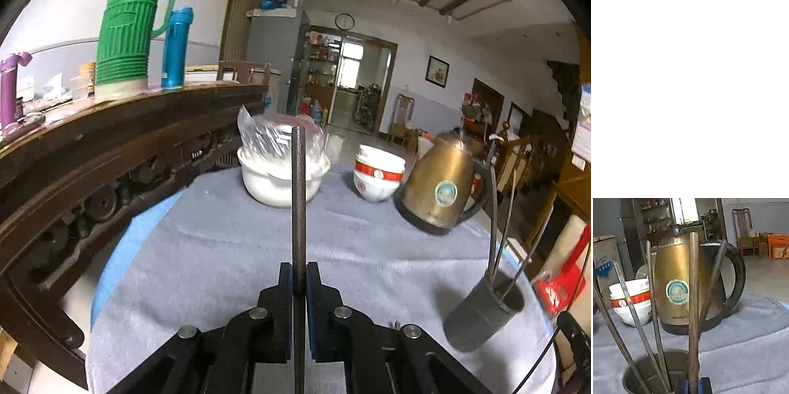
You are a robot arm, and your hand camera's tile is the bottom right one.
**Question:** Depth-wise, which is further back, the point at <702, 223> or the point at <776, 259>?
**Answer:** the point at <702, 223>

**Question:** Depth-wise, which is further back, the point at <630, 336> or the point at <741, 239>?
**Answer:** the point at <741, 239>

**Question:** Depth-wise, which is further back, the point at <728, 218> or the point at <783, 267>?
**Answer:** the point at <728, 218>

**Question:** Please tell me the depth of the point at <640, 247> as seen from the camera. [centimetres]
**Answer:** 353 cm

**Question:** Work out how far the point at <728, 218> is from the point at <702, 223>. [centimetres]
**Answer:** 65 cm

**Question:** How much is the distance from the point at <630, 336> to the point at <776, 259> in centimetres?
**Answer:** 392 cm

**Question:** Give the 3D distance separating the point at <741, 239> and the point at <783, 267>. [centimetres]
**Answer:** 139 cm

